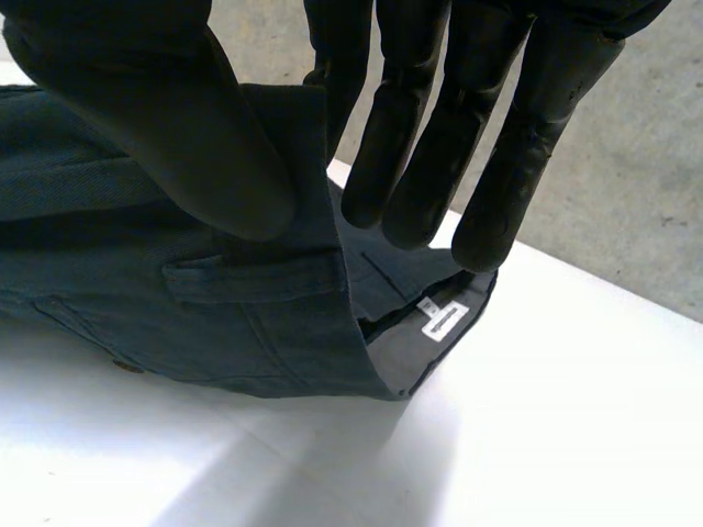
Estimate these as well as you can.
nearer the camera? the small white sewn-in label located at 444,321 or point 345,142
the small white sewn-in label located at 444,321
From where this photo was taken, how far away is point 699,111?
around 517 mm
In this picture, how far from the camera is point 639,384?
around 377 mm
